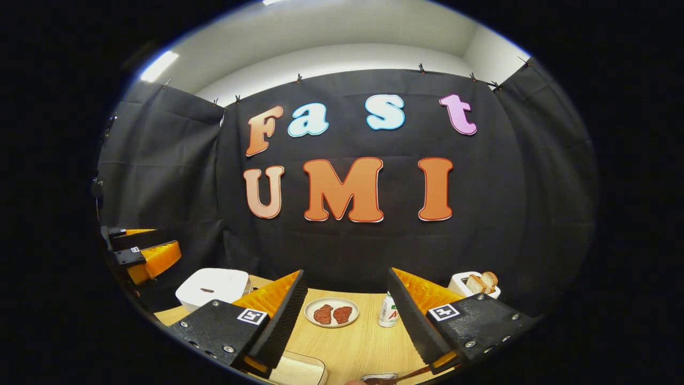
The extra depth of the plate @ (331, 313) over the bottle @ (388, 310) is 12 centimetres.
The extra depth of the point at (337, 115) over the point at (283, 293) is 65 centimetres.
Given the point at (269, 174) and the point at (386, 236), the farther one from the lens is the point at (269, 174).
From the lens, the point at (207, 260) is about 81 centimetres away.
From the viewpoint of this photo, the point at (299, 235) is 79 centimetres away.
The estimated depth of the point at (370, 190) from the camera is 72 centimetres.
